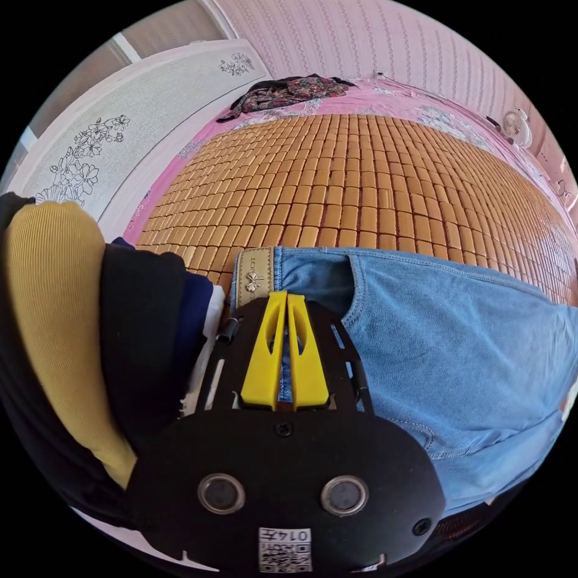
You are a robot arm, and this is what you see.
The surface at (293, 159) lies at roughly 29.6cm from the camera.
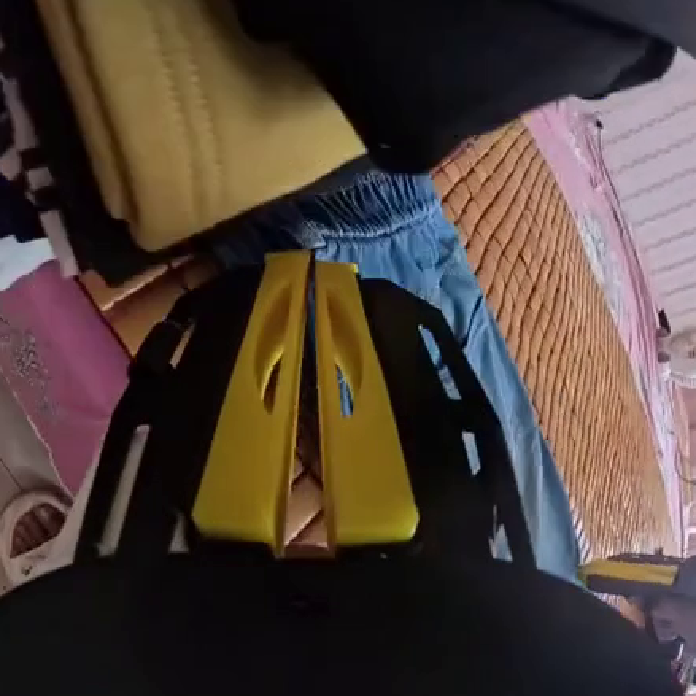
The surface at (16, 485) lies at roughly 54.9cm from the camera.
